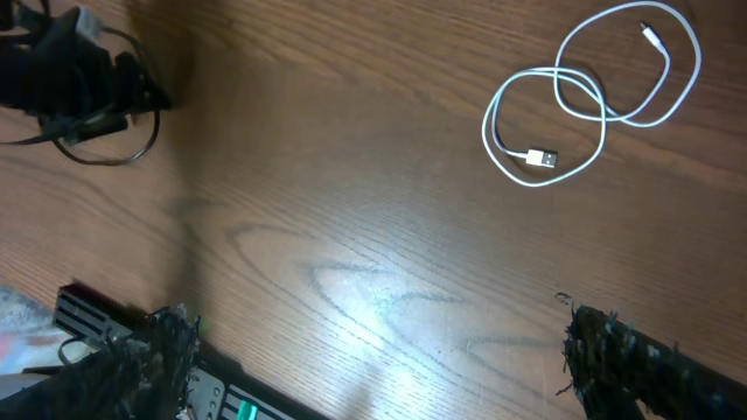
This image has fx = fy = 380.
the depth at the grey-white connector at (540, 158)? Give it in cm. Answer in a sentence. Answer: The distance from the camera to the grey-white connector at (540, 158) is 36.2 cm.
Estimate how far the grey-white connector at (540, 158) sits to the left or right of the gripper tips. Give it in cm. Answer in a sentence. Answer: I need to move sideways to line up with the grey-white connector at (540, 158), and the move is 16.2 cm right.
